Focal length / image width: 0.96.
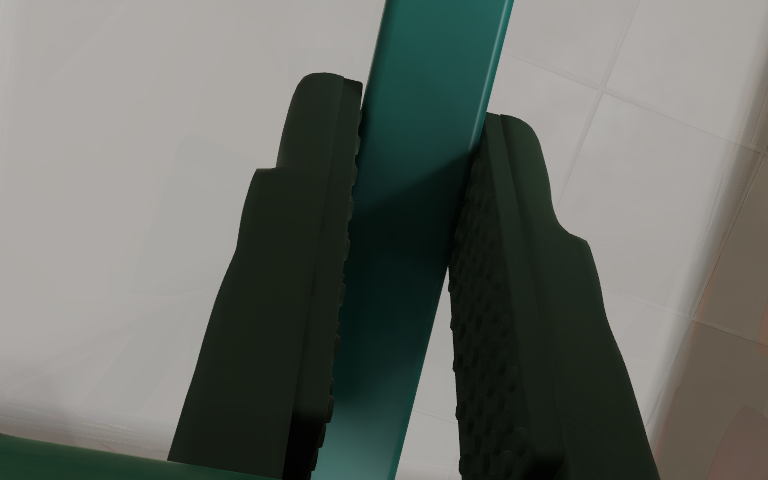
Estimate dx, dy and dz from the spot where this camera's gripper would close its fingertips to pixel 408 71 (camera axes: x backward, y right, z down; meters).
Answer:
(0.027, -0.001, -0.001)

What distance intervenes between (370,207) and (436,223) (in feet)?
0.04

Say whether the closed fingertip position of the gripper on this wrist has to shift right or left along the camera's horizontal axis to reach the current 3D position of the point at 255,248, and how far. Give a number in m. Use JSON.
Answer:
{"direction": "left", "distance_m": 0.019}

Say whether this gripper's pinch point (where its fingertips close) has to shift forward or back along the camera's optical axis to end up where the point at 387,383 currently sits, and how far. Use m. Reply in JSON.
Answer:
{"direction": "back", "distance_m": 0.018}

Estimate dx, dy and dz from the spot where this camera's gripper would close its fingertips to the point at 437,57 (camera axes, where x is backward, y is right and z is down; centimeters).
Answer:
(2.7, 0.4, -0.3)

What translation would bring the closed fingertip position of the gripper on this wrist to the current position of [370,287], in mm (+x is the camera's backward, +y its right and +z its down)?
(22, -7, 34)

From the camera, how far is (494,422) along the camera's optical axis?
0.09m

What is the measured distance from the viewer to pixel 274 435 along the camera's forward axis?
0.214 feet

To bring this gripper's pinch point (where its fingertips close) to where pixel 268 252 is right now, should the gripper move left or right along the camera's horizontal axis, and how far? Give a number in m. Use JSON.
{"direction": "left", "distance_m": 0.018}

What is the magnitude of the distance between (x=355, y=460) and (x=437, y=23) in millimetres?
74

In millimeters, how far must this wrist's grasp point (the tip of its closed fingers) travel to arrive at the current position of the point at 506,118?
26

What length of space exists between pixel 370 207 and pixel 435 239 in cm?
1.2

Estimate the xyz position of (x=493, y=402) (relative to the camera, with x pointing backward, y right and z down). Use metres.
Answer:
(-0.085, 0.013, 0.019)

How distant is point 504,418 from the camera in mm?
81

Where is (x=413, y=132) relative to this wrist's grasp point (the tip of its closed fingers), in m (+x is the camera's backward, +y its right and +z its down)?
(0.026, 0.000, 0.009)

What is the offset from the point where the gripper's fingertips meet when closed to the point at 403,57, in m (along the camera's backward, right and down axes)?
(0.028, -0.001, -0.003)

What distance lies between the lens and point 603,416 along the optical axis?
77mm

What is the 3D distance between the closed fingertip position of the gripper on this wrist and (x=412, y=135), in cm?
2.7
